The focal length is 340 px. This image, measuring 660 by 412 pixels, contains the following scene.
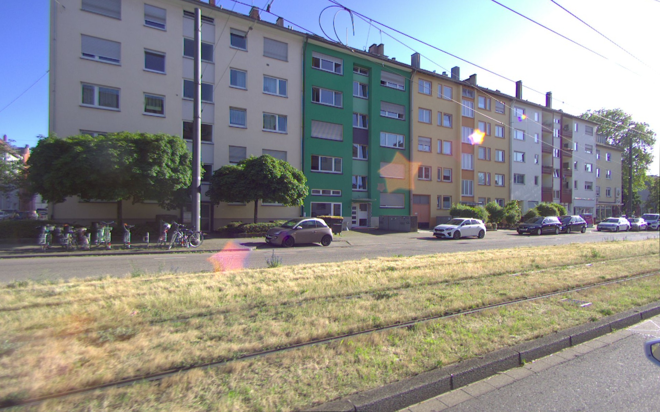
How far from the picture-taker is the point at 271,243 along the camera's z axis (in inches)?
697

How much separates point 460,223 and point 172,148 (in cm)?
1901

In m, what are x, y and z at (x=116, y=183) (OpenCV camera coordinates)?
(-10.26, -1.16, 16.04)

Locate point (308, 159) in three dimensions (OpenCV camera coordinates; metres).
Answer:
(-1.97, -3.90, 28.23)

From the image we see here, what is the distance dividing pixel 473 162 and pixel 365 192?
1487cm

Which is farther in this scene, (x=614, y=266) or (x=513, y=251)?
(x=513, y=251)

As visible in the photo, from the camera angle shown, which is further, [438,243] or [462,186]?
[462,186]

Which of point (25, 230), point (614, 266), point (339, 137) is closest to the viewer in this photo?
point (614, 266)

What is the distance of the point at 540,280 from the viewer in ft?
21.5

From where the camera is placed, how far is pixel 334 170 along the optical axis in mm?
29630

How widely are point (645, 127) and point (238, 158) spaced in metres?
75.8

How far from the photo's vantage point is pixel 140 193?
18.4 metres

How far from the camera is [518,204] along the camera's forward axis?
145 feet

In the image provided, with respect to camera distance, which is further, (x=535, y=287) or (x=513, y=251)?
(x=513, y=251)

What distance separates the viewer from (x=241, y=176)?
818 inches

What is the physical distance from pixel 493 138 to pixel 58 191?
41.6m

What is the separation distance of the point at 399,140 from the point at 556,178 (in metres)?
29.4

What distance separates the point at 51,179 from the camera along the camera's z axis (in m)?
14.9

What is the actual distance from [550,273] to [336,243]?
40.0 ft

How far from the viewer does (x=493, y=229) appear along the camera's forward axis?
31165 millimetres

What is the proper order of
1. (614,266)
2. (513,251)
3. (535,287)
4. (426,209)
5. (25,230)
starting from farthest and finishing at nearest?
1. (426,209)
2. (25,230)
3. (513,251)
4. (614,266)
5. (535,287)

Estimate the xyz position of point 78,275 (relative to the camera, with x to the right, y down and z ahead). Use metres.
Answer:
(-6.14, 1.56, 8.18)

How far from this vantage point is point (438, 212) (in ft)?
118
